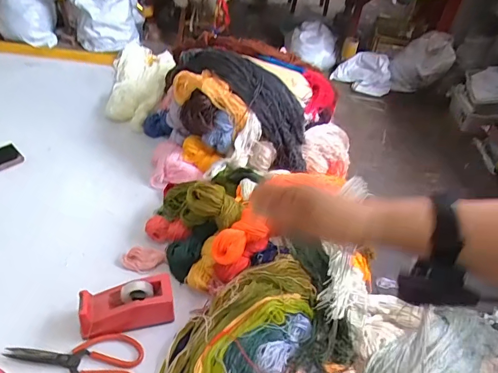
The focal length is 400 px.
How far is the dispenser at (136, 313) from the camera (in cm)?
66.1
